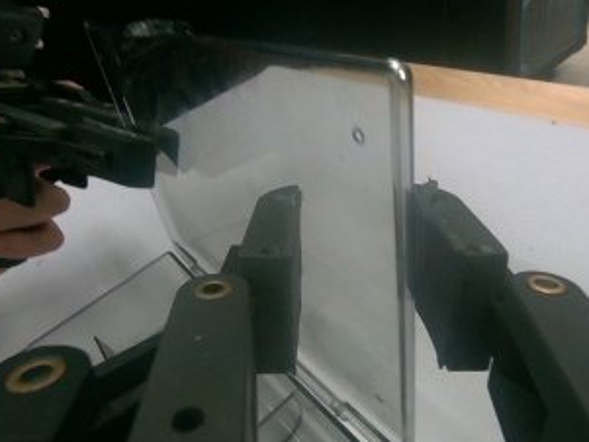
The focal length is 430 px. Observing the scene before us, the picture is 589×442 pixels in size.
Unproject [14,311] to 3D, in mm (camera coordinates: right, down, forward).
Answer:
(-209, 69, 333)

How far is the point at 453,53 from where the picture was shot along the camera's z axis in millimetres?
1394

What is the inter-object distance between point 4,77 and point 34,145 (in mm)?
94

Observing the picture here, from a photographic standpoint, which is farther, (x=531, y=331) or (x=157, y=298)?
(x=157, y=298)

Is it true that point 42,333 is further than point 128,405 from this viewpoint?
Yes

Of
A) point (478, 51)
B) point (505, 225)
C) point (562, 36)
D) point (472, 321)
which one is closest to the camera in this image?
point (472, 321)

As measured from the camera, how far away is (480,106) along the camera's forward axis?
1.328 ft

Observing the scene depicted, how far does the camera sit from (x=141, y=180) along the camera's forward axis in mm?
208

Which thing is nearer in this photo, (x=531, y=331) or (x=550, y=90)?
(x=531, y=331)

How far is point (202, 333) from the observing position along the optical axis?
0.062m

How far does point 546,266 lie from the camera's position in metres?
0.224

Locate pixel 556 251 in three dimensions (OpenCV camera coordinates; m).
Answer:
(0.148, 0.017, 0.230)

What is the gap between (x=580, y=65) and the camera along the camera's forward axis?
1663 mm

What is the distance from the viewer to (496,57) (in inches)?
52.55

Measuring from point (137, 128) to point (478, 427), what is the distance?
0.210 meters

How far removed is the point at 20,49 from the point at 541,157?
34.4cm

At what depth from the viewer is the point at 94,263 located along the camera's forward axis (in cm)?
35.5

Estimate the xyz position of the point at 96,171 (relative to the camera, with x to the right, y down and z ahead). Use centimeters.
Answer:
(-9.1, -2.3, 20.4)

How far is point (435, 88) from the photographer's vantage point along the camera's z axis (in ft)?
1.503

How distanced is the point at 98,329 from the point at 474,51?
56.97 inches

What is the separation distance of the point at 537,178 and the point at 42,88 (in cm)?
31.7

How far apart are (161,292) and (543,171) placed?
0.266 meters

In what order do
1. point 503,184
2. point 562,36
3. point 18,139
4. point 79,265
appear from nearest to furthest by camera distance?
point 18,139 → point 503,184 → point 79,265 → point 562,36
